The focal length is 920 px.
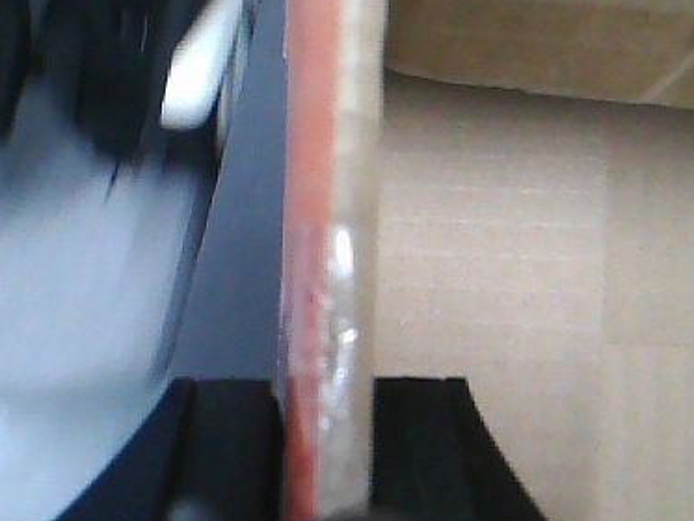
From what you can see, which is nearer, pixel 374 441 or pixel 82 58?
pixel 374 441

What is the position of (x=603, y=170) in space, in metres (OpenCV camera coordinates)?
(0.082, -0.029, 0.297)

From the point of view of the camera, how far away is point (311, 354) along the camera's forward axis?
0.283ft

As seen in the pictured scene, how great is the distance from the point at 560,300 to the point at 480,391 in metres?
0.038

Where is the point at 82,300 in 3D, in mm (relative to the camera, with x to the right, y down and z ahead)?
(-250, 38, 863)

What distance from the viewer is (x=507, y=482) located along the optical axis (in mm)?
89

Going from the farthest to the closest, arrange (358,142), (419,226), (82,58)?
(82,58)
(419,226)
(358,142)

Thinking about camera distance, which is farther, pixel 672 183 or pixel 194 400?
pixel 672 183

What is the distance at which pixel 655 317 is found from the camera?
296 mm

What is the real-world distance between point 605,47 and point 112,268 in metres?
0.684

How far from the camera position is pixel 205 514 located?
0.086m

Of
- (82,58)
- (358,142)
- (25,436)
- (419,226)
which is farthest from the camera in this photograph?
(25,436)

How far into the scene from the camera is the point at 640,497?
0.290 m

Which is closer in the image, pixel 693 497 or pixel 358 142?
pixel 358 142

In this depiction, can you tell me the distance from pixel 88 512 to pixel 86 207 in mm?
843

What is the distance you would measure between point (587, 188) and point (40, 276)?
0.687 meters

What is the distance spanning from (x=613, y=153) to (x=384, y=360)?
0.325 ft

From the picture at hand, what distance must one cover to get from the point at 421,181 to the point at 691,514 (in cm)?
12.8

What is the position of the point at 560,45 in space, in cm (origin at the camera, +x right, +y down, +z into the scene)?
(6.0, -6.0, 25.7)

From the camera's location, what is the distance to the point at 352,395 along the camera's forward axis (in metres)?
0.085

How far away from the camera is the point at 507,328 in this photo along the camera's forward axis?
290 millimetres

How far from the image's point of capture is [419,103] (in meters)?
0.294

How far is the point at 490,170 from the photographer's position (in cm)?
29.3
